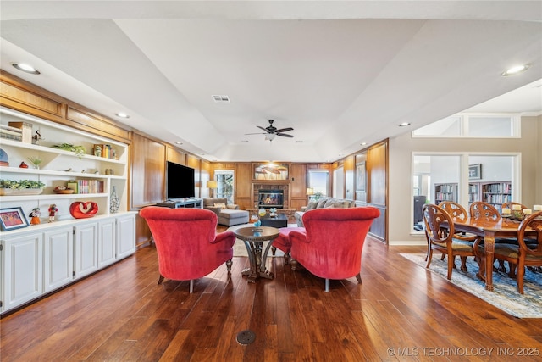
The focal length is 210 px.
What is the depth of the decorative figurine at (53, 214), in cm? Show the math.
Edges: (52, 204), (53, 221)
True span ≈ 23.5 cm
Span in the image = √((53 - 52)² + (221 - 204)²) = 17 px
Depth = focal length · true span / span in the image = 210 · 23.5 / 17 = 290.3 cm
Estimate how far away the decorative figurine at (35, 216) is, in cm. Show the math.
Edges: (34, 207), (34, 225)
True span ≈ 21.4 cm
Span in the image = 225 - 207 = 18 px
Depth = focal length · true span / span in the image = 210 · 21.4 / 18 = 249.7 cm
